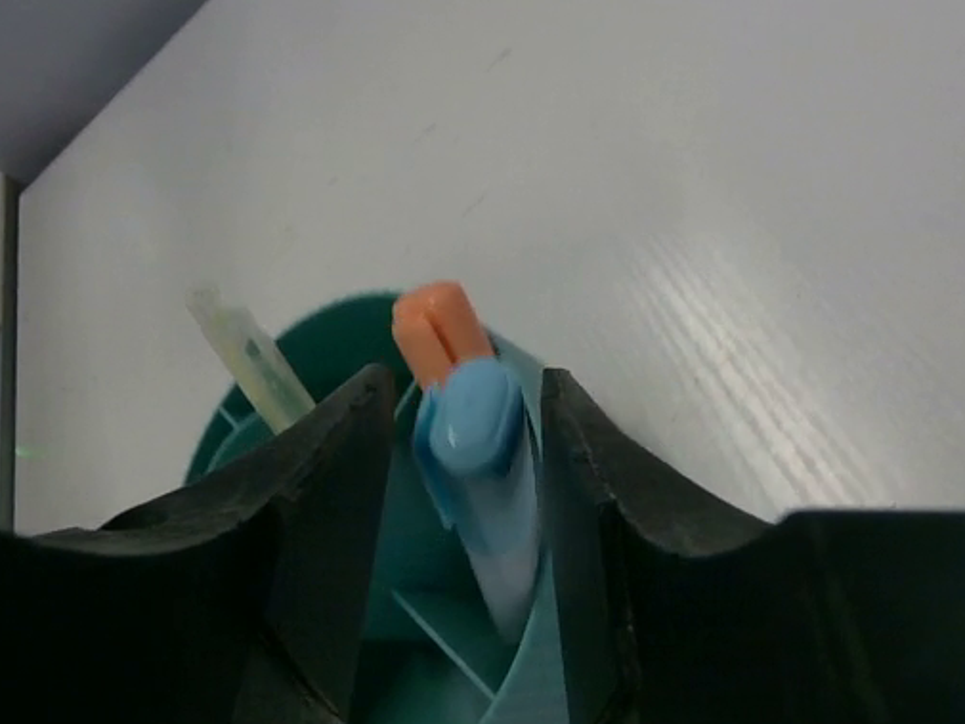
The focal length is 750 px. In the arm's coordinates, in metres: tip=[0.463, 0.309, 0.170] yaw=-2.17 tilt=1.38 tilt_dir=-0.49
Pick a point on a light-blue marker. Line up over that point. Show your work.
Light-blue marker: pixel (486, 449)
Where the gripper would land: (685, 511)
Error right in the picture: about -0.017 m
Error up in the picture: about -0.002 m
Picture right, in the arm's axes = (cos(yaw), sin(yaw)) = (cos(-2.17), sin(-2.17)) = (-0.564, -0.826)
Picture up, in the arm's axes = (-sin(yaw), cos(yaw)) = (0.826, -0.564)
Move = error right * picture right + error up * picture up = -0.017 * (-0.564, -0.826) + (-0.002) * (0.826, -0.564) = (0.008, 0.015) m
New position = tip + move = (0.463, 0.309) + (0.008, 0.015) = (0.471, 0.324) m
Length of the move = sqrt(0.008^2 + 0.015^2) = 0.017 m
Lined up already (within 0.02 m)? 0.017 < 0.02, so yes
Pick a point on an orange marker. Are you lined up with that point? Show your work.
Orange marker: pixel (438, 323)
Where the gripper would land: (685, 511)
Error right in the picture: about -0.028 m
Error up in the picture: about 0.032 m
Picture right, in the arm's axes = (cos(yaw), sin(yaw)) = (cos(-2.17), sin(-2.17)) = (-0.564, -0.826)
Picture up, in the arm's axes = (-sin(yaw), cos(yaw)) = (0.826, -0.564)
Move = error right * picture right + error up * picture up = -0.028 * (-0.564, -0.826) + 0.032 * (0.826, -0.564) = (0.042, 0.005) m
New position = tip + move = (0.463, 0.309) + (0.042, 0.005) = (0.505, 0.314) m
Length of the move = sqrt(0.042^2 + 0.005^2) = 0.042 m
Lined up (within 0.02 m)? 0.042 >= 0.02, so no
